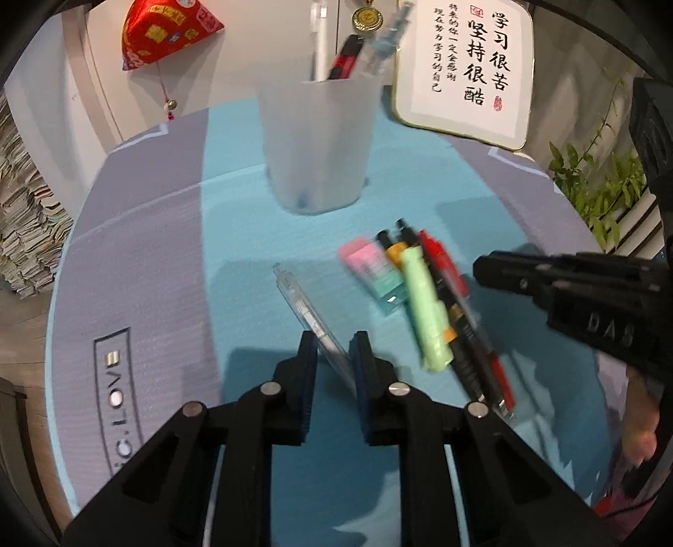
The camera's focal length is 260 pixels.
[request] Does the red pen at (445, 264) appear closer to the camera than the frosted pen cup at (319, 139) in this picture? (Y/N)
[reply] N
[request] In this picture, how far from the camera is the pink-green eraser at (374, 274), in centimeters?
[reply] 14.1cm
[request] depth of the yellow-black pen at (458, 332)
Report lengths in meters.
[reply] 0.128m
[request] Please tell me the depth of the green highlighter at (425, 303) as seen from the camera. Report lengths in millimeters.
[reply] 124mm
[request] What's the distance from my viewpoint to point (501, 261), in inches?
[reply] 4.7in
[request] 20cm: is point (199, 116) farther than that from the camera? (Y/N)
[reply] Y
